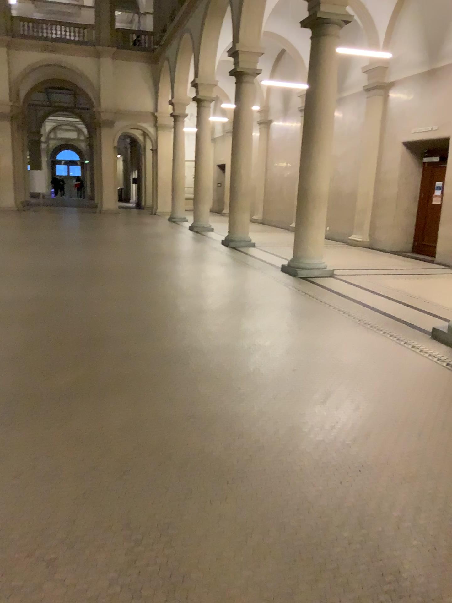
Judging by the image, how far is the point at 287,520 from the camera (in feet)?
7.58

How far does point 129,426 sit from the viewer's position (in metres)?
3.14

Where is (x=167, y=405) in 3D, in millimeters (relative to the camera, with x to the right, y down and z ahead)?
(-403, 766, 3477)

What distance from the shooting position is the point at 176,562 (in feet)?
6.64

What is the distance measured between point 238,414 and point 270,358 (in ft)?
3.96

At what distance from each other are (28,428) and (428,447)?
2.44 m

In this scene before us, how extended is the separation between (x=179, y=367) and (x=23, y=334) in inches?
65.2

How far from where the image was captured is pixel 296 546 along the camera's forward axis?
215cm

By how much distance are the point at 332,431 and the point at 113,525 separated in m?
1.53

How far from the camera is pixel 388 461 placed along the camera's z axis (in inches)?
113

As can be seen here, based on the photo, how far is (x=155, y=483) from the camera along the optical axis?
2.56 m

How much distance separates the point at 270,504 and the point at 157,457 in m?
0.72

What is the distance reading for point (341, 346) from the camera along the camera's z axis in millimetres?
4910

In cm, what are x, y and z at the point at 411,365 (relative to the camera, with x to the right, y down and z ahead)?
(167, 63, 448)

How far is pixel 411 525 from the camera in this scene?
2.32 meters

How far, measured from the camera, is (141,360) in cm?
431

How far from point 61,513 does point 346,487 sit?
4.62ft

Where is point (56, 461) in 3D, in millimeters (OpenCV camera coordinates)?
(-914, 904, 2713)
